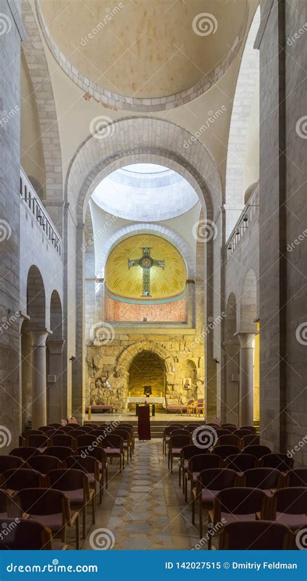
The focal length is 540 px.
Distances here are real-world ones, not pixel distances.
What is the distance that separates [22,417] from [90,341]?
9.21 meters

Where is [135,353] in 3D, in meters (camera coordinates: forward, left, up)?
(29.45, 0.97, -3.46)

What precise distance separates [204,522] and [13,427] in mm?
4242

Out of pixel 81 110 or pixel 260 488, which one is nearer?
pixel 260 488

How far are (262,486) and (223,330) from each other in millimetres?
12789

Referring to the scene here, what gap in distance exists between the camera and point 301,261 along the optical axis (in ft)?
27.9

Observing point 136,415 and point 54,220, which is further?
point 136,415

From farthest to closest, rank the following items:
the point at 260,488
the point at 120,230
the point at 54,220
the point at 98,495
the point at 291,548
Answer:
the point at 120,230, the point at 54,220, the point at 98,495, the point at 260,488, the point at 291,548

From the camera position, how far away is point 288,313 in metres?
9.19

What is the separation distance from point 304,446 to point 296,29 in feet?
22.2

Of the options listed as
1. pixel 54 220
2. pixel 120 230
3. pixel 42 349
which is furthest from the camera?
pixel 120 230

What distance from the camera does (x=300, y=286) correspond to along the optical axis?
8500mm

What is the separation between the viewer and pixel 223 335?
19.0 m

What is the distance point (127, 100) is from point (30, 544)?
1732cm

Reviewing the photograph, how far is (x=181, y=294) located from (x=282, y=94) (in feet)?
73.8

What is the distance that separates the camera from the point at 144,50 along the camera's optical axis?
18.2 meters

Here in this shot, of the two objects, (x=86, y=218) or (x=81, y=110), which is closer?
(x=81, y=110)

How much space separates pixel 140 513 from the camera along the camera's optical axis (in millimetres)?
7871

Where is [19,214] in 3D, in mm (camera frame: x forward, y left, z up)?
(10820, 2694, 1532)

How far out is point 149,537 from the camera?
21.6 feet

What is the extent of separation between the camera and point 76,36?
17.0m

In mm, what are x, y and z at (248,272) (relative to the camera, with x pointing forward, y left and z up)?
(14859, -2612, 499)

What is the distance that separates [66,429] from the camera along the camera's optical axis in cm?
1366
